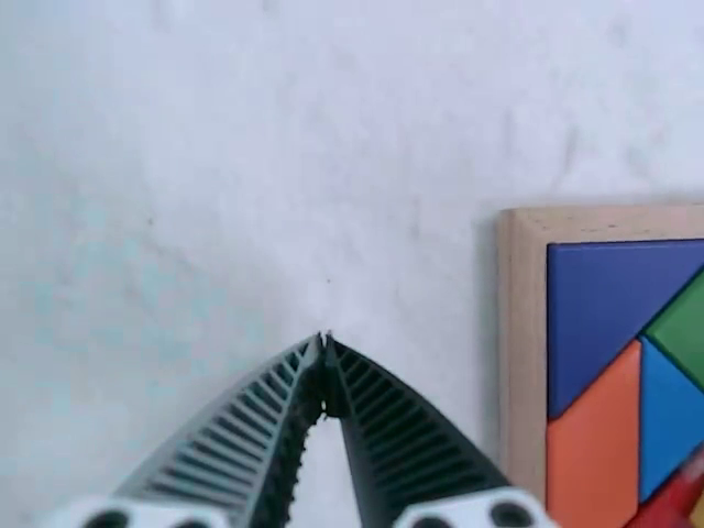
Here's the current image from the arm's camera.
Input: Is pixel (163, 85) at less than 54 mm from the camera? Reply YES or NO.
Output: NO
Input: Which one is farther, camera-wise: pixel (608, 100) or pixel (146, 493)?
Output: pixel (608, 100)
Input: Depth-wise, pixel (173, 497) or pixel (530, 344): which comes first?
Output: pixel (173, 497)
Input: Distance of pixel (146, 493) relative to pixel (530, 344)? Measure in mm. Roughly is fine. Leave out the unit.
Output: 99
Input: How far from the camera would you say pixel (34, 435) is? Measure in mm. Roughly is fine. Leave out the unit.
Output: 141
Input: What's the distance from my viewpoint to pixel (198, 257)? Measure in mm. Roughly is fine. Leave out the unit.
Output: 135
Input: Let me check the distance from pixel (173, 497) to pixel (34, 435). Measure in mm. Roughly is fine. Leave out the unit.
Output: 82
Input: Report the point-to-point distance between pixel (163, 85) and pixel (608, 100). Measure in mm. Roughly is fine. Leave out the unit.
Output: 117
